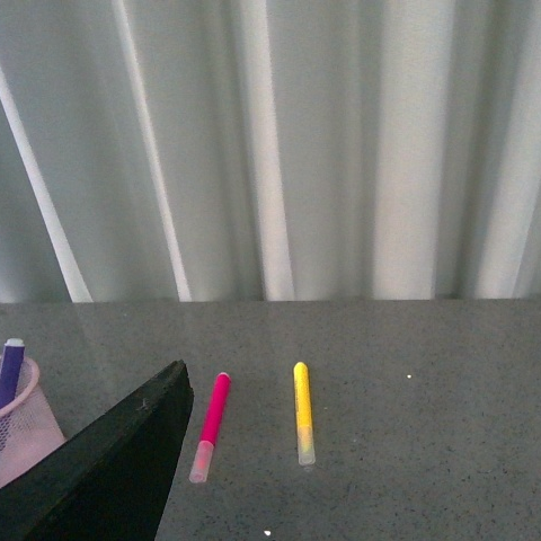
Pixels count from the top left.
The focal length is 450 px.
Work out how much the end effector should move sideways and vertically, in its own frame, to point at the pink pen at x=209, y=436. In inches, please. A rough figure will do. 5 in to the left, 11 in down
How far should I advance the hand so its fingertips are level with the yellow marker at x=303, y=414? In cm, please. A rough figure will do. 25 cm
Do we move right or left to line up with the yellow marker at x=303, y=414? left
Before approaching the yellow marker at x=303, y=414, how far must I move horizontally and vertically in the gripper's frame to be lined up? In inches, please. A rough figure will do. 1 in to the left, 11 in down
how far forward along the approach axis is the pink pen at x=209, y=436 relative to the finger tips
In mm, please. 220 mm
